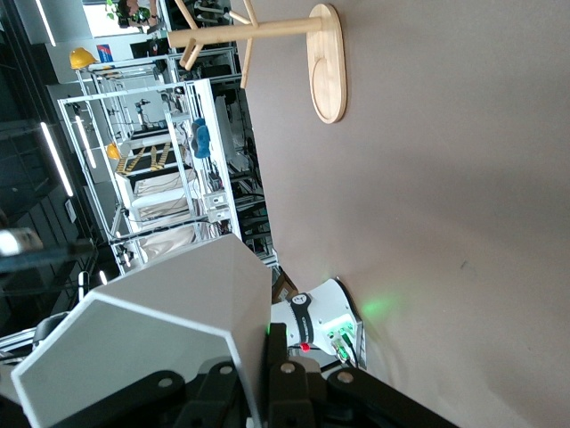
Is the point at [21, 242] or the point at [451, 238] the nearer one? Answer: the point at [21, 242]
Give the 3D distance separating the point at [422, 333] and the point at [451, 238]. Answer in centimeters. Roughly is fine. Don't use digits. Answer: twenty-three centimetres
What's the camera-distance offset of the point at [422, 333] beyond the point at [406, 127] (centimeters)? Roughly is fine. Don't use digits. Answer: ten centimetres
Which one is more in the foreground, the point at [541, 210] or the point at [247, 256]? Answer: the point at [247, 256]
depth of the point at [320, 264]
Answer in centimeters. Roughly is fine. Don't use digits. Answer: one hundred seven centimetres
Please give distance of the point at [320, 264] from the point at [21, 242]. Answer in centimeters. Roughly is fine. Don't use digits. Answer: eighty-one centimetres
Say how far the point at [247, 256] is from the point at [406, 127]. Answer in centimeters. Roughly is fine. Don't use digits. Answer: forty-two centimetres
